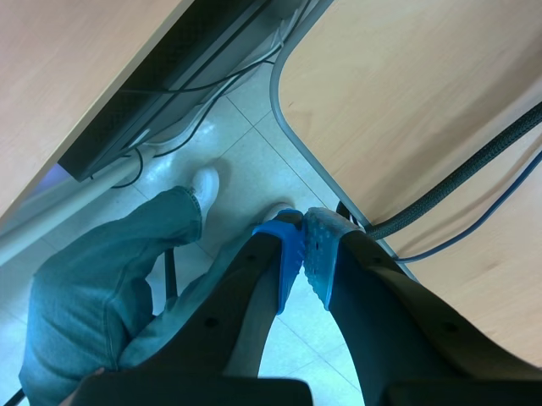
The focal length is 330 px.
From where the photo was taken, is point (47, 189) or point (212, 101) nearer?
point (47, 189)

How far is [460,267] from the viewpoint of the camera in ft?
1.123

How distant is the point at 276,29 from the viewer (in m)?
0.846

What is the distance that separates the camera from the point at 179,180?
105.9 centimetres

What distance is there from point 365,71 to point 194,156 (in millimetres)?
820

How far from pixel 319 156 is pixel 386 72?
8.8cm

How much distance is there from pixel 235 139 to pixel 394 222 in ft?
2.508

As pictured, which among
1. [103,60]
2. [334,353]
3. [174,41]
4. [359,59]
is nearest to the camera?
[359,59]

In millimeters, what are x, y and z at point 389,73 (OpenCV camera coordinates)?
(96, -113, 273)

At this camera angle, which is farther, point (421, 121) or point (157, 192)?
point (157, 192)

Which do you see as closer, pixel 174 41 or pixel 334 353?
pixel 174 41

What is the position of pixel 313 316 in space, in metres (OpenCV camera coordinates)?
(0.145, 0.389, 1.207)

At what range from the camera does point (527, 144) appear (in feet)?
0.951

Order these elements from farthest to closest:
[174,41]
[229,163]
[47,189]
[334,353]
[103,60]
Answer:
1. [334,353]
2. [229,163]
3. [47,189]
4. [174,41]
5. [103,60]

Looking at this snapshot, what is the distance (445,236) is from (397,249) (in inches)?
1.85

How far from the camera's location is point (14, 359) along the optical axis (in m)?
1.446

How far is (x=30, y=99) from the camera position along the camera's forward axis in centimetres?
31.4

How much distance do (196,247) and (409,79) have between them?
992mm

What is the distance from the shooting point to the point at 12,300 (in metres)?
1.306

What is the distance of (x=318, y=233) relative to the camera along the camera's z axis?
0.375ft

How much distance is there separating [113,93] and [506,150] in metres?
0.370

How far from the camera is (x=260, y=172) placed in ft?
3.389

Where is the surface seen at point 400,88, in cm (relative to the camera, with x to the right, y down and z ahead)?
(10.6, -10.2, 27.7)
